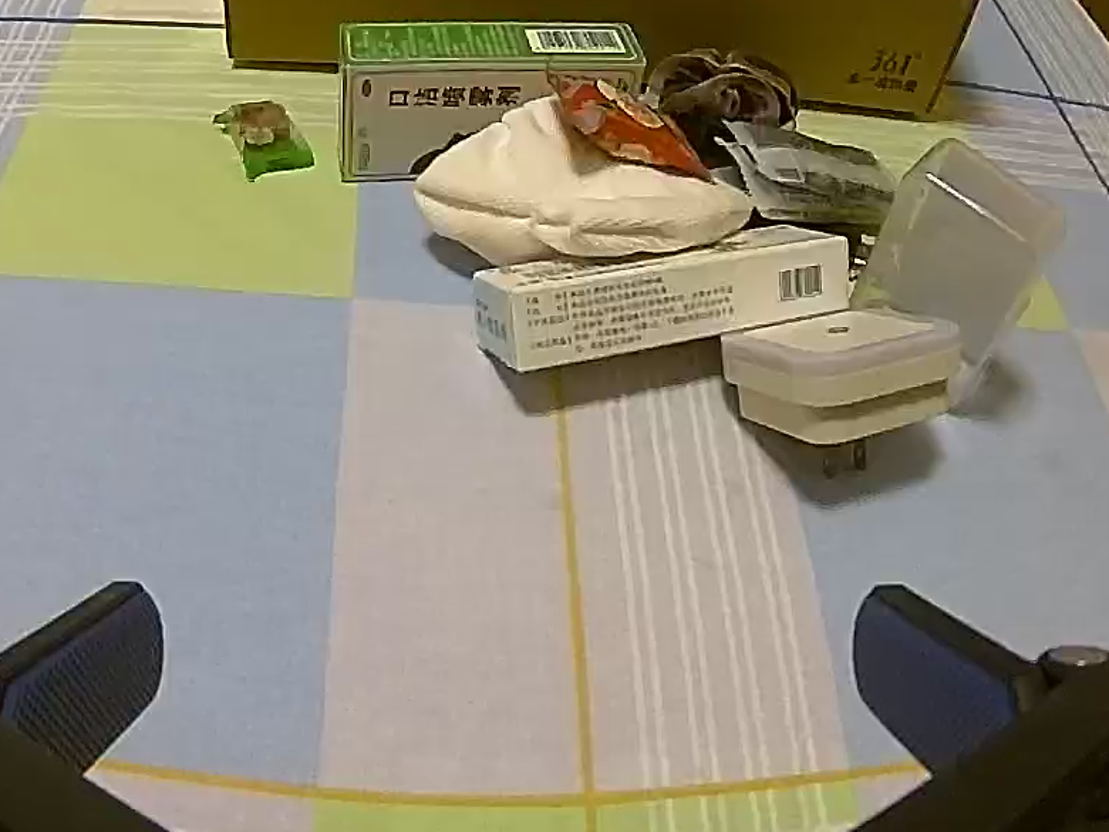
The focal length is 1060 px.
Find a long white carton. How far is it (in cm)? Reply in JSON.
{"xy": [653, 293], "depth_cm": 33.9}
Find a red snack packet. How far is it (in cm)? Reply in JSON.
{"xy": [624, 123], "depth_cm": 35.7}
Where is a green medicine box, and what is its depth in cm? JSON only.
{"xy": [489, 101], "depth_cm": 39.6}
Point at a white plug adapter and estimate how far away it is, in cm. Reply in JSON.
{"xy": [838, 371], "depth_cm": 30.1}
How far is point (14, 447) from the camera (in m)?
0.312
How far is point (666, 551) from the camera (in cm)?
31.8
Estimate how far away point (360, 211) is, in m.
0.401
